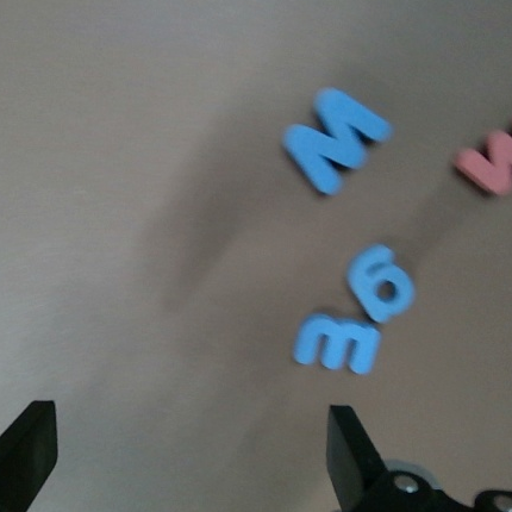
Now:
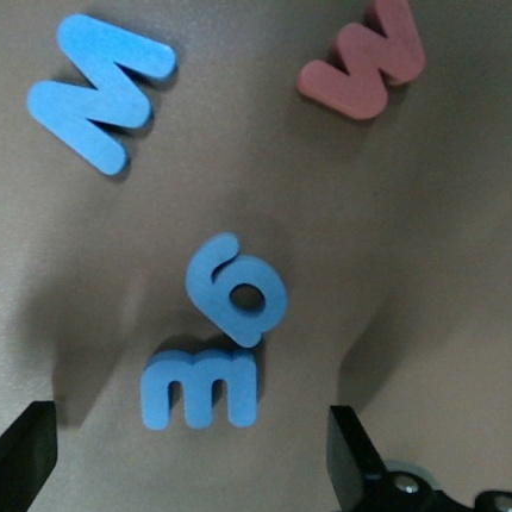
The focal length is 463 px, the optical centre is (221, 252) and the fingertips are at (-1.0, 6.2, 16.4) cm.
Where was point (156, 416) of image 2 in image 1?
[304, 354]
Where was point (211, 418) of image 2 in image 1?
[340, 363]
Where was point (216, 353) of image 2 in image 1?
[354, 321]
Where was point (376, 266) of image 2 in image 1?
[475, 289]
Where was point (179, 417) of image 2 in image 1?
[318, 358]
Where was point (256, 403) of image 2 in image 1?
[374, 360]
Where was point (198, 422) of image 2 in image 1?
[331, 364]
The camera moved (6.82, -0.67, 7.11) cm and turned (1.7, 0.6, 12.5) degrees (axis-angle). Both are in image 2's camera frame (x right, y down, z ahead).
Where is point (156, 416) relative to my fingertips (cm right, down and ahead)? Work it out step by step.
Match in image 1: (304, 354)
Lens distortion: small
Corrected for the turn = (304, 354) rotated by (-1.7, -0.6, -12.5) degrees = (321, 348)
Parallax in x = 321 - 156 = 165 px
Pixels from centre = 321 - 221 = 100 px
Depth = (focal length · move right - pixels from centre · move ahead) / parallax = (463 · 6.82 - 100 · 7.11) / 165 = (3157.66 - 711) / 165 = 2446.66 / 165 = 14.8 cm
Right of the camera = (x - centre x) · depth / focal length = (156 - 221) · 14.8 / 463 = -2.1 cm
Down from the camera = (y - centre y) · depth / focal length = (416 - 252) · 14.8 / 463 = 5.2 cm
From the fingertips = (right, down, depth) - fingertips = (-2.1, 5.2, 14.8) - (-1.0, 6.2, 16.4) = (-1.1, -1.0, -1.6) cm
Between the fingers? maybe
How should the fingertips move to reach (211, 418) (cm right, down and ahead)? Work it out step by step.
Match in image 1: (340, 363)
Lens distortion: small
Corrected for the turn = (340, 363) rotated by (-1.7, -0.6, -12.5) degrees = (358, 349)
Parallax in x = 358 - 211 = 147 px
Pixels from centre = 358 - 221 = 137 px
Depth = (focal length · move right - pixels from centre · move ahead) / parallax = (463 · 6.82 - 137 · 7.11) / 147 = (3157.66 - 974.07) / 147 = 2183.59 / 147 = 14.9 cm
Right of the camera = (x - centre x) · depth / focal length = (211 - 221) · 14.9 / 463 = -0.3 cm
Down from the camera = (y - centre y) · depth / focal length = (418 - 252) · 14.9 / 463 = 5.3 cm
From the fingertips = (right, down, depth) - fingertips = (-0.3, 5.3, 14.9) - (-1.0, 6.2, 16.4) = (0.7, -0.9, -1.5) cm
Between the fingers? yes
